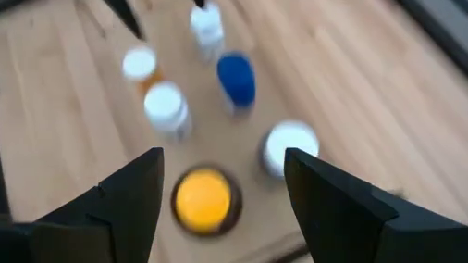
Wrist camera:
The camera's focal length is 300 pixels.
To shift a digital zoom from framing the white cap near 292,133 to framing the yellow cap near 203,201, which horizontal direction must the view pan in the image, right or left?
[A] right
[B] left
Answer: B
If a waterline drawn on the image rose steadily from its bottom edge, which of the yellow cap near 203,201 or the white cap near 292,133 would it reach first?
[A] the yellow cap
[B] the white cap
Answer: A
If rows were numbered upward starting from the bottom edge, which of the blue-capped bottle near 233,67 or the yellow cap near 203,201 would be in a higher-numbered row?
[A] the yellow cap
[B] the blue-capped bottle
Answer: B
If the white cap near 292,133 were shoved straight toward the white-capped bottle near 206,28, which way would it slide in the camera's view, right or left?
[A] left
[B] right
Answer: A
A horizontal line sweeps down the photo from the top edge. Which of the blue-capped bottle near 233,67 or the white cap near 292,133 does it touch first?
[A] the blue-capped bottle
[B] the white cap
Answer: A
